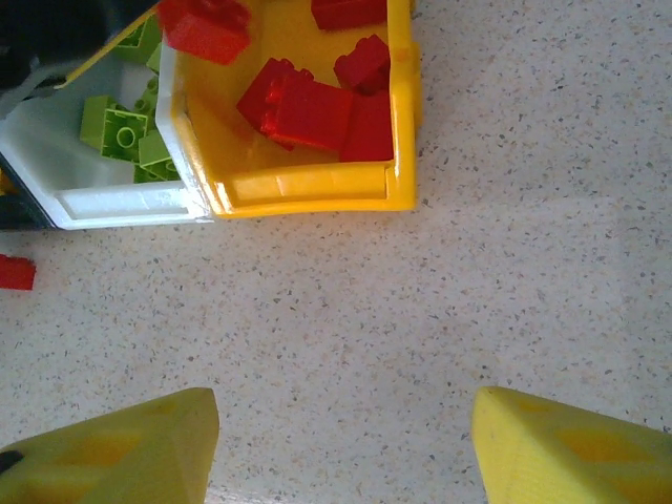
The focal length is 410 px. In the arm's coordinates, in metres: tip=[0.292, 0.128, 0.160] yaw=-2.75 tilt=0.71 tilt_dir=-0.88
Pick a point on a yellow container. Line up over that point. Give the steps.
Yellow container: pixel (315, 189)
Where the gripper would land: (408, 371)
Offset right in the picture: about -0.042 m
Offset up in the picture: about 0.098 m
Picture right, in the arm's axes = (cos(yaw), sin(yaw)) = (cos(-2.75), sin(-2.75)) = (-0.924, -0.382)
Picture up, in the arm's axes = (-sin(yaw), cos(yaw)) = (0.382, -0.924)
Move = offset right * picture right + offset up * picture up = -0.042 * (-0.924, -0.382) + 0.098 * (0.382, -0.924) = (0.076, -0.075) m
Goal = tip + move = (0.292, 0.128) + (0.076, -0.075) = (0.368, 0.053) m
Length of the move = sqrt(0.076^2 + (-0.075)^2) = 0.107 m
Already lined up (within 0.02 m)? 0.107 >= 0.02, so no
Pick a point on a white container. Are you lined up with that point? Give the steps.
White container: pixel (116, 202)
Where the gripper would land: (408, 371)
Offset right in the picture: about -0.172 m
Offset up in the picture: about 0.104 m
Picture right, in the arm's axes = (cos(yaw), sin(yaw)) = (cos(-2.75), sin(-2.75)) = (-0.924, -0.382)
Picture up, in the arm's axes = (-sin(yaw), cos(yaw)) = (0.382, -0.924)
Move = offset right * picture right + offset up * picture up = -0.172 * (-0.924, -0.382) + 0.104 * (0.382, -0.924) = (0.199, -0.030) m
Goal = tip + move = (0.292, 0.128) + (0.199, -0.030) = (0.491, 0.098) m
Length of the move = sqrt(0.199^2 + (-0.030)^2) = 0.201 m
Lined up (within 0.02 m)? 0.201 >= 0.02, so no
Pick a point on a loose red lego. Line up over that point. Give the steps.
Loose red lego: pixel (15, 272)
Where the gripper would land: (408, 371)
Offset right in the picture: about -0.284 m
Offset up in the picture: about 0.070 m
Picture right, in the arm's axes = (cos(yaw), sin(yaw)) = (cos(-2.75), sin(-2.75)) = (-0.924, -0.382)
Picture up, in the arm's axes = (-sin(yaw), cos(yaw)) = (0.382, -0.924)
Move = offset right * picture right + offset up * picture up = -0.284 * (-0.924, -0.382) + 0.070 * (0.382, -0.924) = (0.289, 0.044) m
Goal = tip + move = (0.292, 0.128) + (0.289, 0.044) = (0.581, 0.172) m
Length of the move = sqrt(0.289^2 + 0.044^2) = 0.292 m
Already lined up (within 0.02 m)? 0.292 >= 0.02, so no
